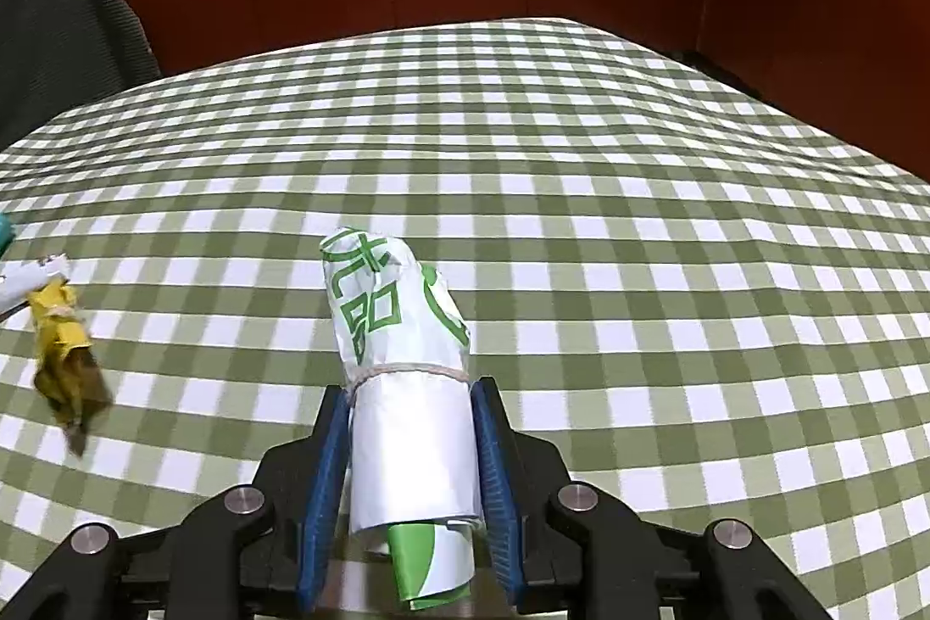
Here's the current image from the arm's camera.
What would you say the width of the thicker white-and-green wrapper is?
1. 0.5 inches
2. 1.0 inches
2.
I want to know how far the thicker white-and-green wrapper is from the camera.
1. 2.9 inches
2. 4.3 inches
2.
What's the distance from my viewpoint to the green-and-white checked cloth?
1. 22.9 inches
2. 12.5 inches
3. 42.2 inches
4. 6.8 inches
4.
